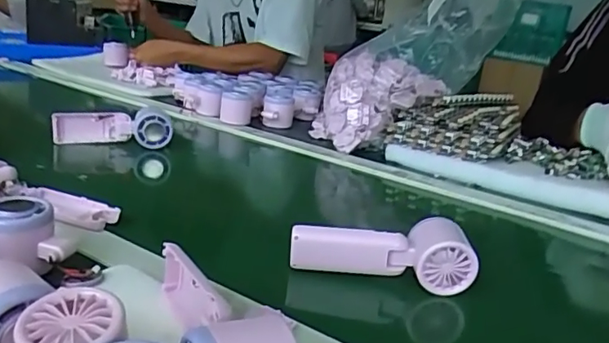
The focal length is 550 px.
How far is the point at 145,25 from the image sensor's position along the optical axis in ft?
4.75

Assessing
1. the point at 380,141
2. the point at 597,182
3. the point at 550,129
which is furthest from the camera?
the point at 550,129

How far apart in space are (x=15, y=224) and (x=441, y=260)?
35.0 cm

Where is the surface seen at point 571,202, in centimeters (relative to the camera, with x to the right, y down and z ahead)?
(35.6, 4.2, 73.6)

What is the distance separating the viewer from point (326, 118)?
90.7 cm

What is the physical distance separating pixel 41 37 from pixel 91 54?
16.7 centimetres

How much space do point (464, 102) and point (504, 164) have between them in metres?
0.12

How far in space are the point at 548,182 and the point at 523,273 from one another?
0.18 metres

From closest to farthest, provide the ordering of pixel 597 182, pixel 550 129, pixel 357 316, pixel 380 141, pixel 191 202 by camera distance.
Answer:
pixel 357 316 < pixel 597 182 < pixel 380 141 < pixel 550 129 < pixel 191 202

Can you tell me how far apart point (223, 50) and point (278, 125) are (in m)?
0.37

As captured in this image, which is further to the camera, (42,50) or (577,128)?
(42,50)

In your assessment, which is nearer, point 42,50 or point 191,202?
point 191,202

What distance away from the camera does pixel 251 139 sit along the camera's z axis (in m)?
0.92

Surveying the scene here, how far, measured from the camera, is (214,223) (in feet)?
3.97

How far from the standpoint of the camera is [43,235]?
17.50 inches

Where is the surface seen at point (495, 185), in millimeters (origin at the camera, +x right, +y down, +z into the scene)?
(270, 20, 780)

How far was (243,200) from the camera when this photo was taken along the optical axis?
113.1 cm

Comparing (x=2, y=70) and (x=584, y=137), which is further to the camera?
(x=2, y=70)

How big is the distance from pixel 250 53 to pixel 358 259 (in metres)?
0.86

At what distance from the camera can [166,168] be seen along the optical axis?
2.641ft

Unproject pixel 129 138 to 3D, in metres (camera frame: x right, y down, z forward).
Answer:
(-0.252, -0.048, 0.795)

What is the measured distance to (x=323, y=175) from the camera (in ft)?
2.89

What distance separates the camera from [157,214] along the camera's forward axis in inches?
48.12
